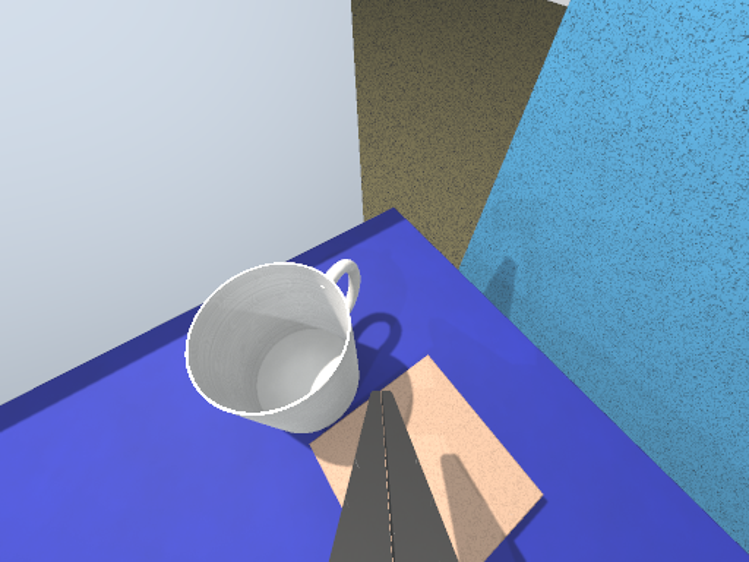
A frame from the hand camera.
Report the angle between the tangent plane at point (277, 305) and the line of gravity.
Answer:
approx. 0 deg
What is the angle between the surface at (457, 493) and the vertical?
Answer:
approx. 90 deg
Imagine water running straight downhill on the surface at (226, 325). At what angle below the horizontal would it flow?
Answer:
approx. 90 deg
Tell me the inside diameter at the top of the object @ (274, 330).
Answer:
approx. 0.090 m
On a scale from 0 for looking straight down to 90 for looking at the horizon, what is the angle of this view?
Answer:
approx. 32 deg
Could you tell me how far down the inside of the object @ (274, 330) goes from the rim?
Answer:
approx. 0.107 m
